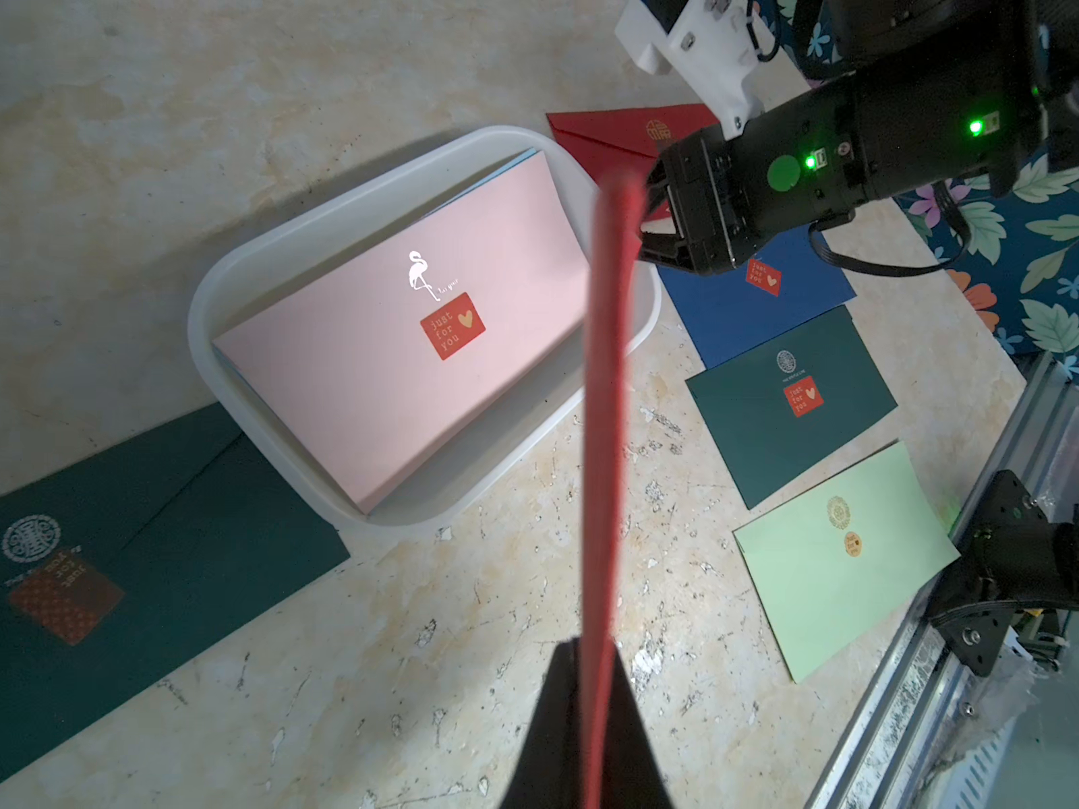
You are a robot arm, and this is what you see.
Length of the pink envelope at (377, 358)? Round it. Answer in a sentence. It comes to about 22cm.
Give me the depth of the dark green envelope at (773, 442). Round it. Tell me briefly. Approximately 39cm.
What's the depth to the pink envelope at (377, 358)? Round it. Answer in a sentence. It's 26cm away.
